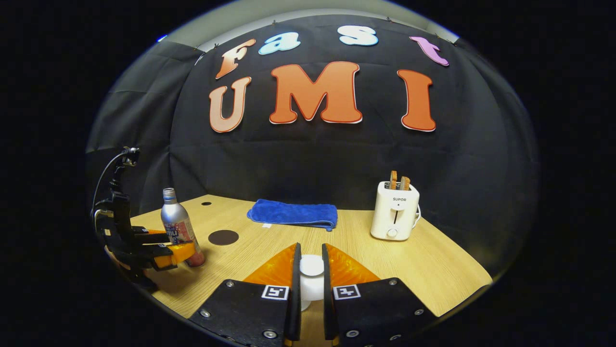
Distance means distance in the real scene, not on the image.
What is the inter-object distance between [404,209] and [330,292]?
1.162ft

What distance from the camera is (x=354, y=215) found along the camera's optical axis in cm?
58.1

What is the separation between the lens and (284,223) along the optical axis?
514 mm

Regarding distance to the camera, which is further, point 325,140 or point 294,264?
point 325,140

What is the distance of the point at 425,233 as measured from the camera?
13.91 inches

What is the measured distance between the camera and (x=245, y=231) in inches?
17.47

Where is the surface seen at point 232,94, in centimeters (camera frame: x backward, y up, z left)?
(-58.4, 46.3, 37.6)

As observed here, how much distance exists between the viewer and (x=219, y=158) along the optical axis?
68.8 centimetres

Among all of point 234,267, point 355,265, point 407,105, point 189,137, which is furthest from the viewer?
point 189,137

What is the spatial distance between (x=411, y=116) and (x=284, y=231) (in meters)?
0.65

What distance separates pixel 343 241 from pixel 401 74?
0.72m

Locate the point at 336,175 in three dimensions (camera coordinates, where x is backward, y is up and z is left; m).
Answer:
(-0.585, 0.008, -0.107)

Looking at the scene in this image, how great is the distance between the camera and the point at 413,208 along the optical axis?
1.067 ft

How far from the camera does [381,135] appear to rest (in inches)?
19.63

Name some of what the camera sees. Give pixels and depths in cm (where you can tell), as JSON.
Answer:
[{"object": "wooden table", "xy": [423, 270]}, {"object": "blue cloth", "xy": [292, 213], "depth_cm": 56.8}, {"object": "dark round coaster", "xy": [224, 237], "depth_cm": 38.7}, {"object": "toaster", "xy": [394, 210], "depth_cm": 34.6}, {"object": "white teacup lid", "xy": [311, 266], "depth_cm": 10.6}]

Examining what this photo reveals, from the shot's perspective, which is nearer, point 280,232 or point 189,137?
point 280,232

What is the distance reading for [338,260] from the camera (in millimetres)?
108

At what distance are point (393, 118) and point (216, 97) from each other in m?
0.85
